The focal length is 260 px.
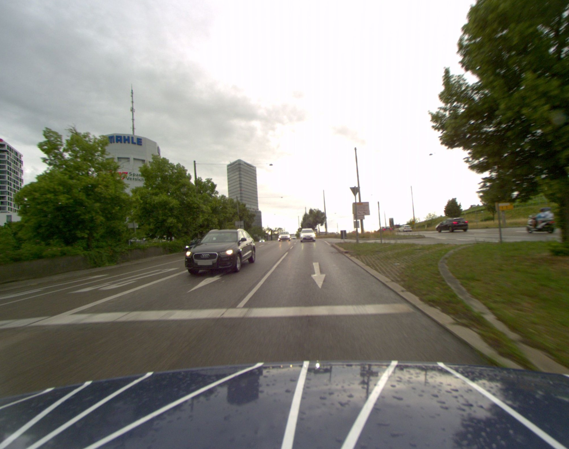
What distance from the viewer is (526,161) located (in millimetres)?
6984

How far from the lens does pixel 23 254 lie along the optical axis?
42.1 feet

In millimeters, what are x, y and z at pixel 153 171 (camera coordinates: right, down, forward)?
(-12539, -5058, 26846)

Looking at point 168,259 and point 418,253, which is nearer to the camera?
point 418,253

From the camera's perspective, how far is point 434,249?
12120 millimetres

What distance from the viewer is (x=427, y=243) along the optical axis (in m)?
14.9

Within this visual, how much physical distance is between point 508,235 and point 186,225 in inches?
1040

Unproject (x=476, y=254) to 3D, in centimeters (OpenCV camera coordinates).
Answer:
(712, 111, 898)

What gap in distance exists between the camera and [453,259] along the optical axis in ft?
28.0

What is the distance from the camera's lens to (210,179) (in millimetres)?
38225

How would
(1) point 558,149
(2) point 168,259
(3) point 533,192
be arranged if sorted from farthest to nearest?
(2) point 168,259 > (3) point 533,192 > (1) point 558,149

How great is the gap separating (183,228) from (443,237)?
23.4 meters

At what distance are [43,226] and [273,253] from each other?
41.2 ft

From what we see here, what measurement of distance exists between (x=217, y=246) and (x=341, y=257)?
6.15 meters

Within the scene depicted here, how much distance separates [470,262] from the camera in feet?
25.3

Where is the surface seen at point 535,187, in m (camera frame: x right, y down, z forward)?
(7.21, -1.06, 6.86)

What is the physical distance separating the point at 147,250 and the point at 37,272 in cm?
779

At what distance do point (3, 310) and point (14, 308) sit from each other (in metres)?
0.19

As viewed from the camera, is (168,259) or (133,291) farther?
(168,259)

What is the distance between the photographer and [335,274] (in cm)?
860

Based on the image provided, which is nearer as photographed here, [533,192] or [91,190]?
[533,192]

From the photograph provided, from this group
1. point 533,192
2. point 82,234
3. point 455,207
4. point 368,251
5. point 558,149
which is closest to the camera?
point 558,149

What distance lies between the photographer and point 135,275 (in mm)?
11870
